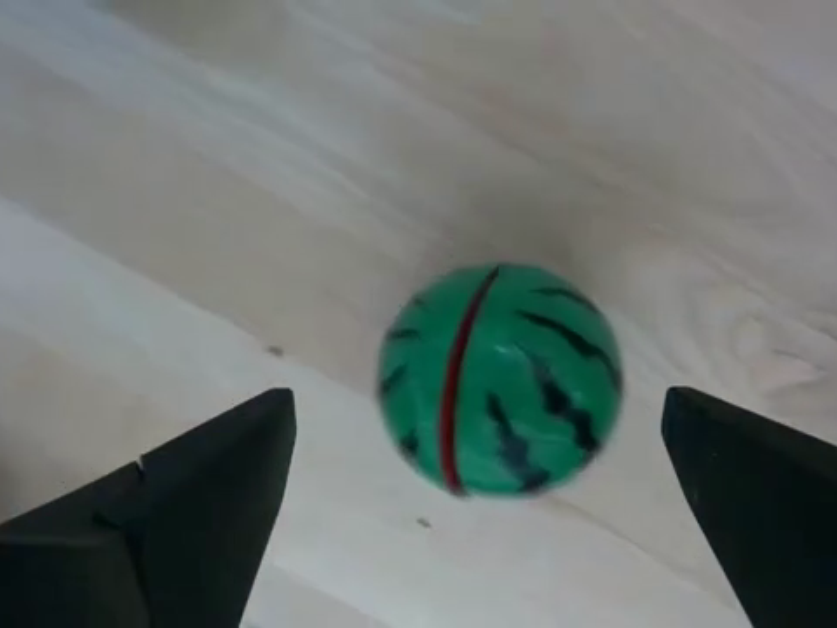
Distance, please: fingertips to the ball at <501, 374>. (Unit: mm) Format: JSON
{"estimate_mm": 14}
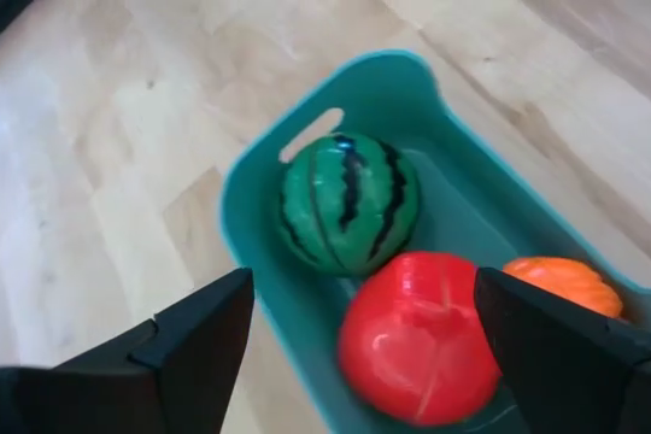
Distance, please: fingertips to the tupperware at <488, 222>. (Unit: mm) Format: JSON
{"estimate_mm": 87}
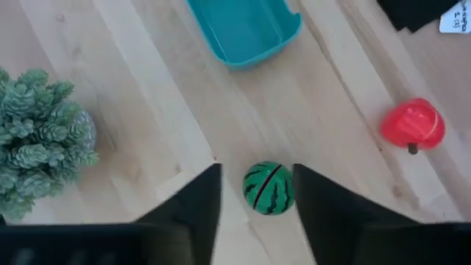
Distance, please: fingertips to the dark green striped ball at <268, 192>. (Unit: mm) Format: JSON
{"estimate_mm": 142}
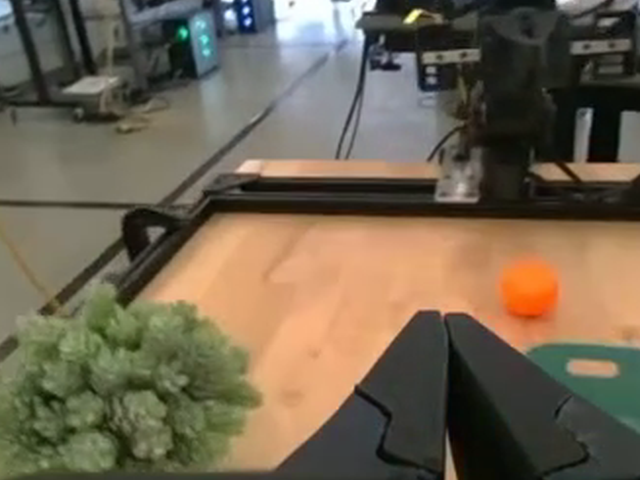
Distance, please: fingertips to the orange ball at <527, 281>. (Unit: mm) Format: JSON
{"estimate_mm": 449}
